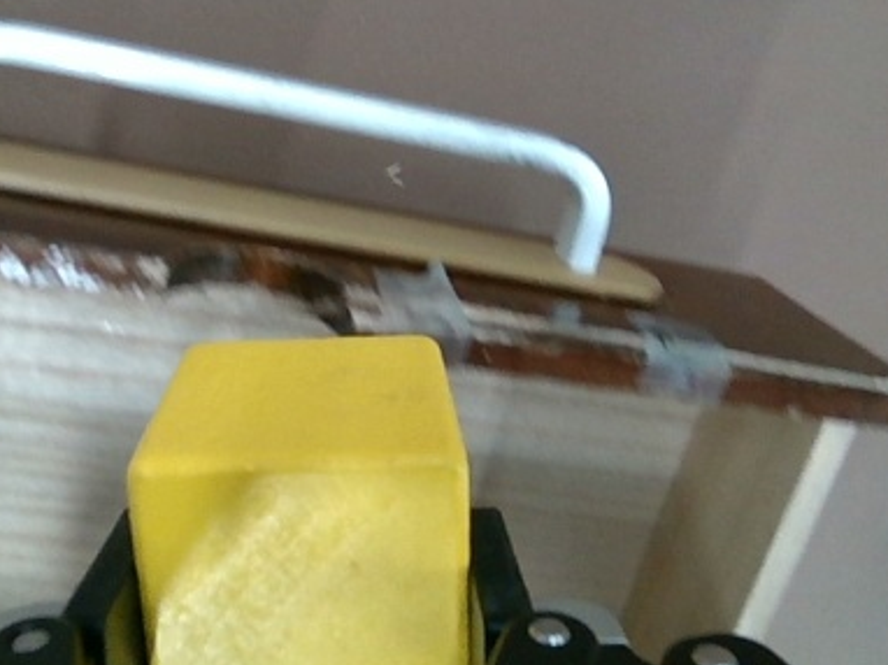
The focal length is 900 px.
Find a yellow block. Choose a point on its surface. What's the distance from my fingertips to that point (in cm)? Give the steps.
Where the fingertips would meet: at (311, 549), depth ≈ 16.4 cm
Yellow block: at (298, 533), depth ≈ 13.6 cm
Ahead = object depth − fingertip depth = 13.6 − 16.4 = -2.8 cm
Right of the fingertips ≈ 0.0 cm
Down from the fingertips ≈ -1.3 cm
Straight-line distance = √(ahead² + right² + down²) = √((-2.8)² + 0.0² + (-1.3)²) = 3.1 cm
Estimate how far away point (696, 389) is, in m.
0.20
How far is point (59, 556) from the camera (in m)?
0.27
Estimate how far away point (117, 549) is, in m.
0.14
